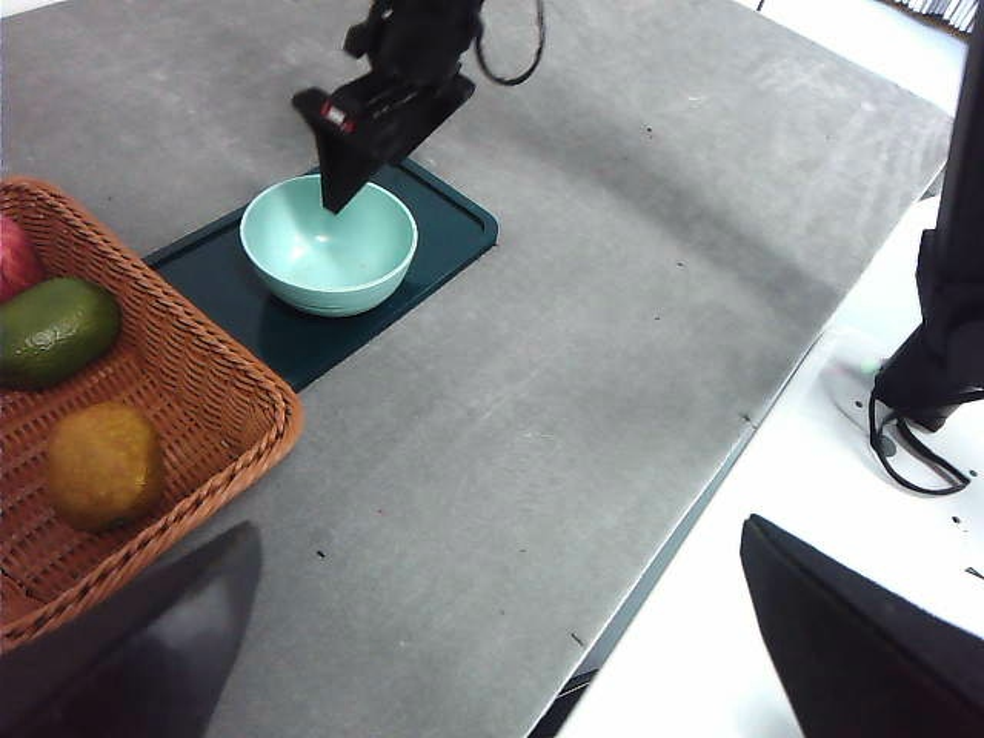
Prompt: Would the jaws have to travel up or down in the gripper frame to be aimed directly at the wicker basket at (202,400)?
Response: down

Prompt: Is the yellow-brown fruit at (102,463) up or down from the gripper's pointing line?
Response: down

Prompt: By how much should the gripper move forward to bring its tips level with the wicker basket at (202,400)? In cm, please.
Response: 29.6

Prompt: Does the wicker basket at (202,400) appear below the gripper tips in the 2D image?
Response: no

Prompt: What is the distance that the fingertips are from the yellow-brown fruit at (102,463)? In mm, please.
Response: 325

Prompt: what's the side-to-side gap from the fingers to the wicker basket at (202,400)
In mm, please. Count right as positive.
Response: -188

